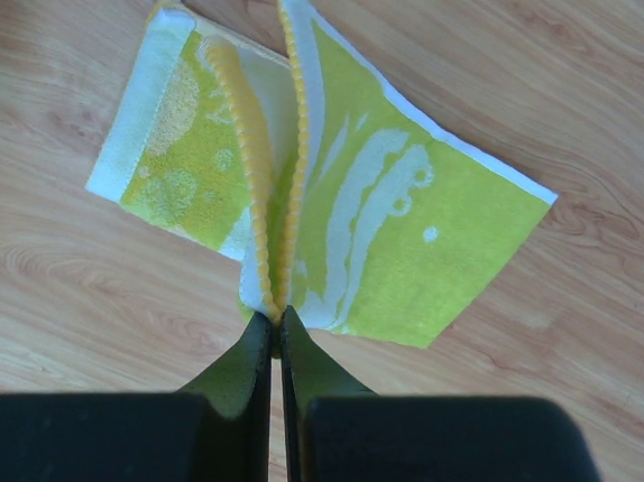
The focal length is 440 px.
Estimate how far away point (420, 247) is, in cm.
27.1
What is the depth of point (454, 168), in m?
0.251
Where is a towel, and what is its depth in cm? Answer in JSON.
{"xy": [364, 219], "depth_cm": 26.6}
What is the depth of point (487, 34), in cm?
23.1
